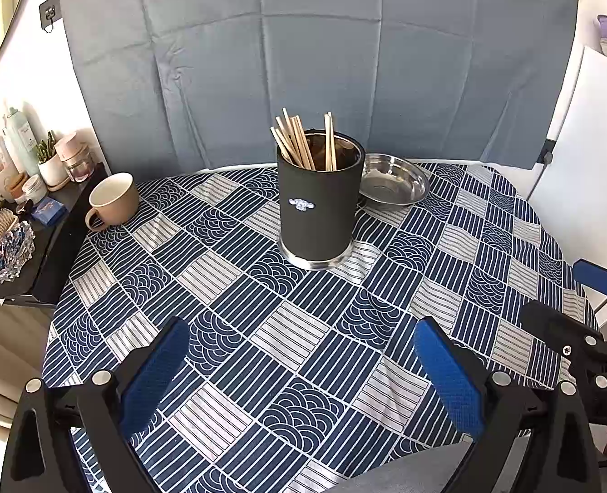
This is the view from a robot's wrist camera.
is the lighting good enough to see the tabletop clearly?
Yes, it's bright and the tabletop is clearly visible.
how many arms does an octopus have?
An octopus has eight arms.
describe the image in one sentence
Robot gripper arms with blue pads reach over a table with a blue and white patterned cloth, holding a dark canister of wooden sticks, a shiny metal bowl and a beige mug, with a grey cloth hung behind.
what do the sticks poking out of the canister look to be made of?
Light wood or bamboo
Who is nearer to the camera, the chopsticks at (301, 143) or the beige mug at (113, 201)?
chopsticks
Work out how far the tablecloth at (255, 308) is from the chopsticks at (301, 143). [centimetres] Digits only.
22.6
